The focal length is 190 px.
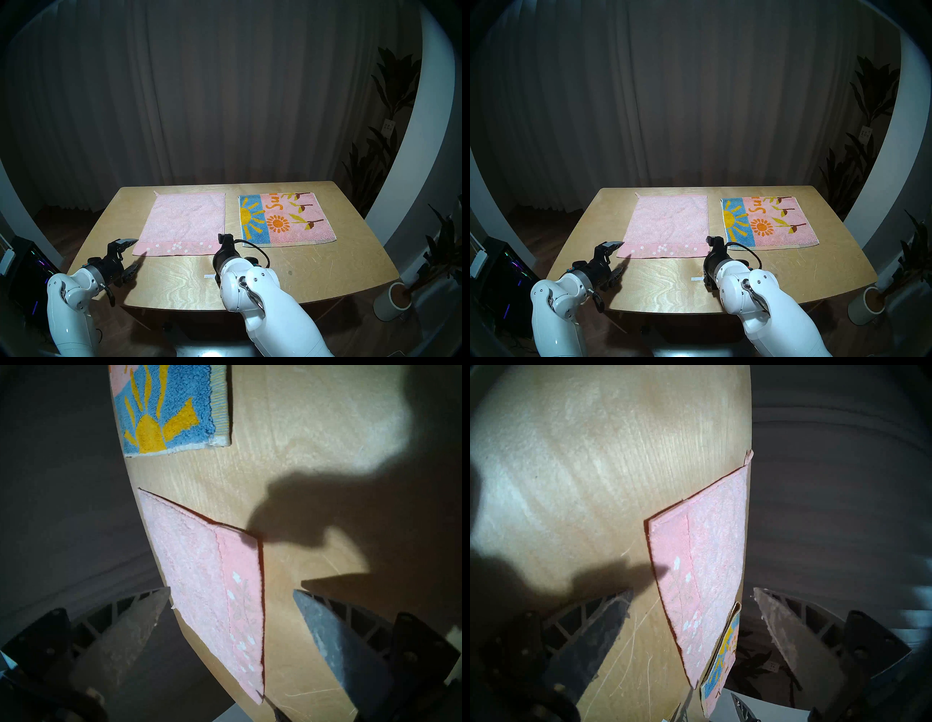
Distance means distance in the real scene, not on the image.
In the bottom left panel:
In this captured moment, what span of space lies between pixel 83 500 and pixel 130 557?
0.387m

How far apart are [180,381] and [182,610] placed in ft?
1.485

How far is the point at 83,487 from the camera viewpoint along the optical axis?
0.755 m

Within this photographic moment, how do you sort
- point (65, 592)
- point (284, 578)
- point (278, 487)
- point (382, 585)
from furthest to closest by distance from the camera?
point (65, 592) → point (284, 578) → point (278, 487) → point (382, 585)

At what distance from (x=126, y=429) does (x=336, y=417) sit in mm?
319

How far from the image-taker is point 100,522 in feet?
2.814

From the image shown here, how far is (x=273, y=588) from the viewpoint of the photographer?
149 mm

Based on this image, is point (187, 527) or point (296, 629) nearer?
point (296, 629)

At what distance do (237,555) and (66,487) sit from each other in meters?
0.956

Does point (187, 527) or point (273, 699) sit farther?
point (273, 699)

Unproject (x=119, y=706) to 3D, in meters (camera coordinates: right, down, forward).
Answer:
(-1.000, 1.478, 1.313)

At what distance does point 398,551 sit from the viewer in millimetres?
70

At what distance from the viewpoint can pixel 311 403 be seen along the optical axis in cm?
7.4

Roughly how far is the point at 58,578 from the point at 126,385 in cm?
101.6

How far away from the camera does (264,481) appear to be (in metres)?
0.114

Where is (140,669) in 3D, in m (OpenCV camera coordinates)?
(-0.712, 0.994, 1.306)

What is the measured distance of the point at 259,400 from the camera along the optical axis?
92 mm

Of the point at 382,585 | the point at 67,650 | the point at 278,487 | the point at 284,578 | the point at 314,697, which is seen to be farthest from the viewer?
the point at 314,697

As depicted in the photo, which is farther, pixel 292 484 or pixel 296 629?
pixel 296 629

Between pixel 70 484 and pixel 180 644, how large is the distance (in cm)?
139.6

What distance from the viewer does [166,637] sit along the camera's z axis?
4.484ft

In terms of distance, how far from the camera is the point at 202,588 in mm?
266

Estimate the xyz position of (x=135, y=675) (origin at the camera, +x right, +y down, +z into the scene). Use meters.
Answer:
(-0.756, 1.055, 1.295)
